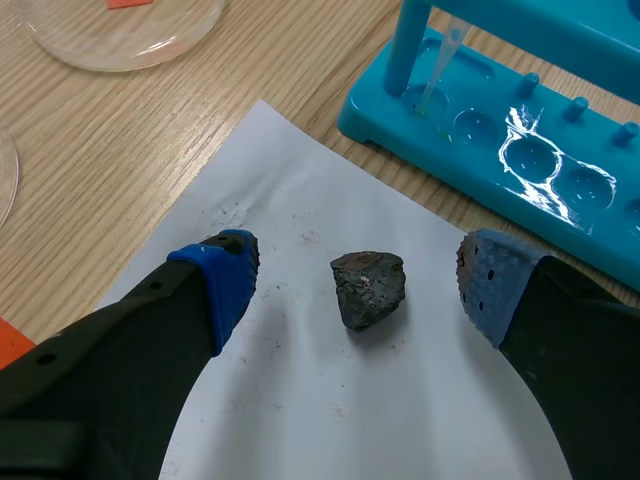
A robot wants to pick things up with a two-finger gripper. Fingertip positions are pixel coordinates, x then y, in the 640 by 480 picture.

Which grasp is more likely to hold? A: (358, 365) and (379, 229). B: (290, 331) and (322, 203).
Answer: A

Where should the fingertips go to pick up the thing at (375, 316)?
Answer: [[299, 254], [429, 322]]

